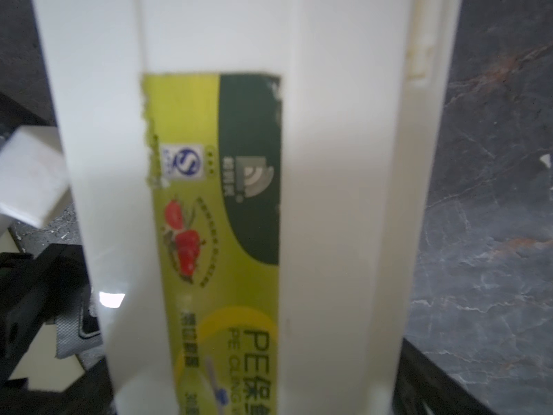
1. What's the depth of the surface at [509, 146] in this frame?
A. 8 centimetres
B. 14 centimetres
B
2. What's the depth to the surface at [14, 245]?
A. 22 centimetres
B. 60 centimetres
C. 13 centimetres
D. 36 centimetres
A
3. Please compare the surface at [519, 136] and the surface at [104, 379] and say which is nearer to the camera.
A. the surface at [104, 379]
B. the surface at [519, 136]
A
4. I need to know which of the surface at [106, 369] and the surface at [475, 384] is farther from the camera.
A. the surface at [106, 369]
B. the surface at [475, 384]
B
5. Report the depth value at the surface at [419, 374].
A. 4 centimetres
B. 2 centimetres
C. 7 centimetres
C
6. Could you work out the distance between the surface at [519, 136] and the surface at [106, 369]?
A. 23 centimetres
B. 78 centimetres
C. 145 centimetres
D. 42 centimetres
A
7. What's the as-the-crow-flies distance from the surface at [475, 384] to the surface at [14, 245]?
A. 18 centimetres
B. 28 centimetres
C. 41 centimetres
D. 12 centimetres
C
